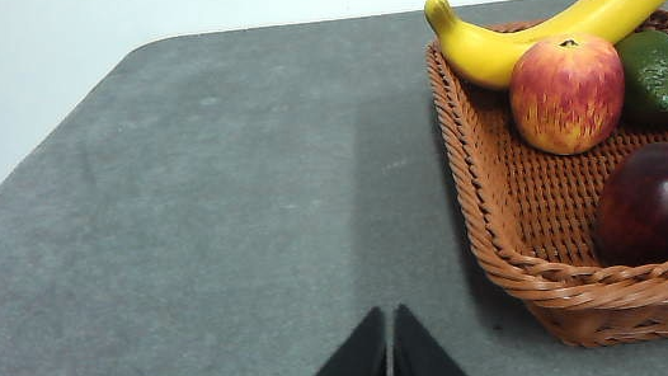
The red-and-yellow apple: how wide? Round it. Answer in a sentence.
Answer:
That'd be about 7 cm.
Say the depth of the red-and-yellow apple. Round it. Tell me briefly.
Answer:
Looks like 34 cm.
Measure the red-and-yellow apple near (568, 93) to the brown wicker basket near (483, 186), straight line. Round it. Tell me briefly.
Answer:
Around 11 cm, point to point.
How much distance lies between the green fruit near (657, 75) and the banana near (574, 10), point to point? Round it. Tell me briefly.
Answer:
About 8 cm apart.
